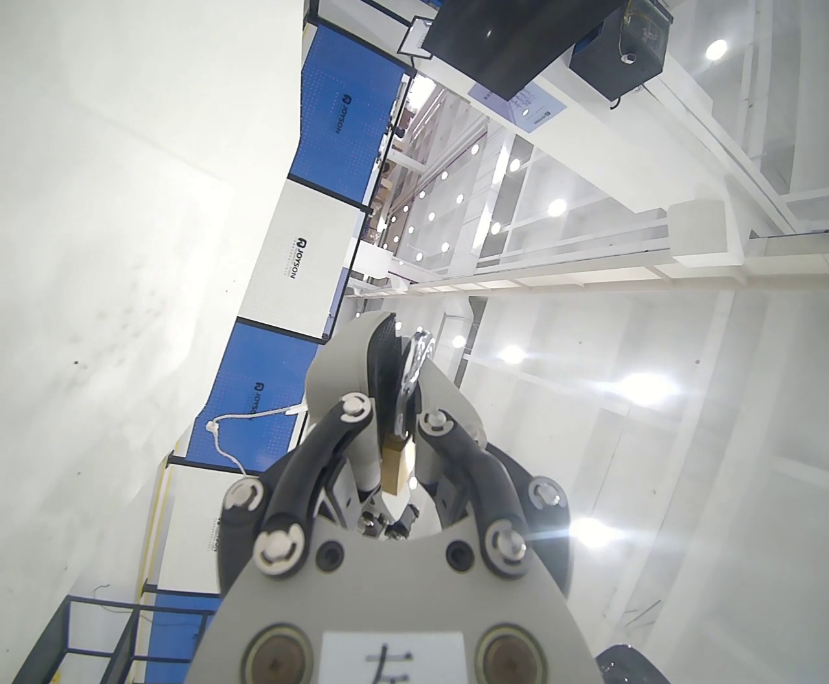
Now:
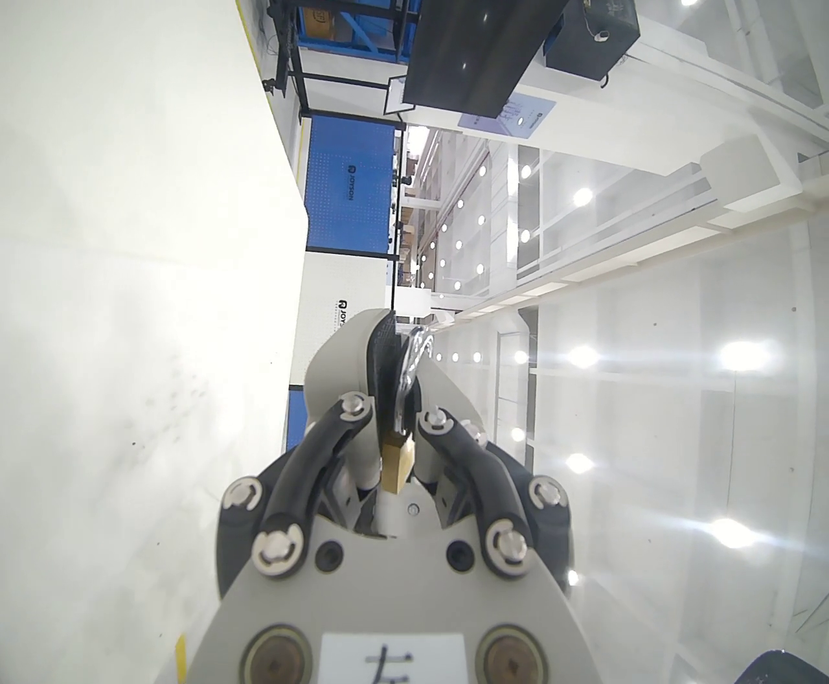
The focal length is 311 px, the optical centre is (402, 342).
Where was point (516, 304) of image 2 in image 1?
[468, 291]
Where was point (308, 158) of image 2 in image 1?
[303, 70]
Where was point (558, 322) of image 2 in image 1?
[501, 318]
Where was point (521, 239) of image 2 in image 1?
[491, 230]
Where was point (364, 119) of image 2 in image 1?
[374, 49]
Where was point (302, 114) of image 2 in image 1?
[308, 19]
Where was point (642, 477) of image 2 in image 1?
[531, 468]
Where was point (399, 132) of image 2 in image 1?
[407, 78]
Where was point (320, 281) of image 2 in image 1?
[288, 213]
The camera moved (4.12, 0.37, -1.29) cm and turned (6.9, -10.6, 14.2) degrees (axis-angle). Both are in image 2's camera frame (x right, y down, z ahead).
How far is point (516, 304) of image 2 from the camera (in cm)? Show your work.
Same point in image 1: (468, 291)
Lens distortion: small
Corrected for the turn = (468, 291) rotated by (-6.9, 10.6, -14.2) degrees = (518, 304)
Shift in x = 518 - 516 = 2 px, too small to triangulate
Depth by eye ≈ 617.1 cm
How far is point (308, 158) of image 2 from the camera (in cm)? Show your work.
Same point in image 1: (303, 70)
Lens distortion: too large to triangulate
Depth by eye ≈ 306.0 cm
